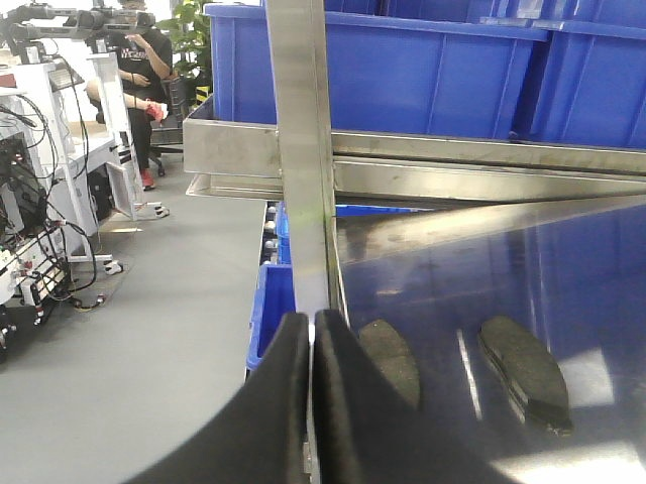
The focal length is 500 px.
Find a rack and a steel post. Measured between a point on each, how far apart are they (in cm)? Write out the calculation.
Rack: at (455, 161), depth: about 66.7 cm
Steel post: at (300, 151), depth: about 61.5 cm
Offset in the image plane: about 20.7 cm
Depth offset = 66.7 - 61.5 = 5.2 cm
Straight-line distance = sqrt(offset in the image plane^2 + depth offset^2) = sqrt(20.7^2 + 5.2^2) = 21.3 cm
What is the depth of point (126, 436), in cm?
130.6
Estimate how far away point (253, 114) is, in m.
0.715
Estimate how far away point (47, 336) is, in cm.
175.9
